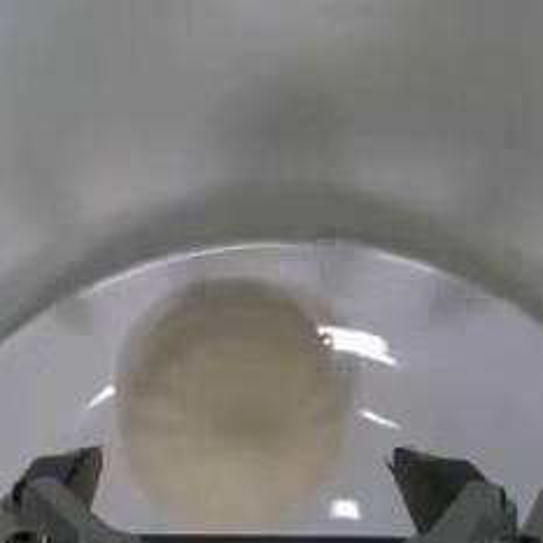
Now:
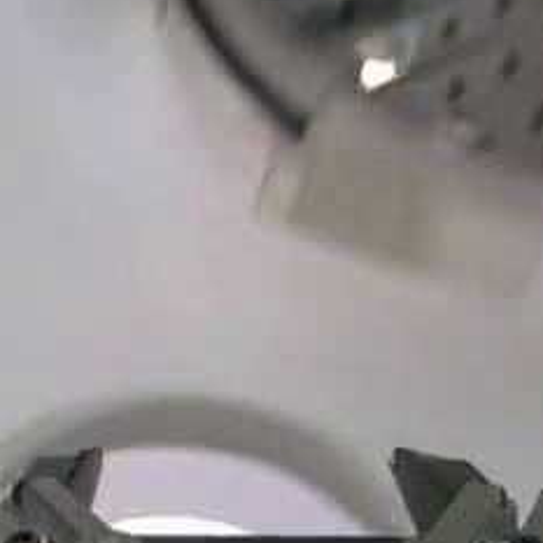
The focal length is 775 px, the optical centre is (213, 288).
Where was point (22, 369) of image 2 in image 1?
out of view
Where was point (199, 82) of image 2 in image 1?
out of view
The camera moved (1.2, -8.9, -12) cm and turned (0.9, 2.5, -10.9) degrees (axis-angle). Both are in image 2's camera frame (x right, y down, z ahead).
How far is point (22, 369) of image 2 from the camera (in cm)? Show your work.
In image 1: out of view, so can't triangulate
Depth ~ 42.1 cm
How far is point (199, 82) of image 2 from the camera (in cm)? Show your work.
In image 1: out of view, so can't triangulate
Depth ~ 43.6 cm
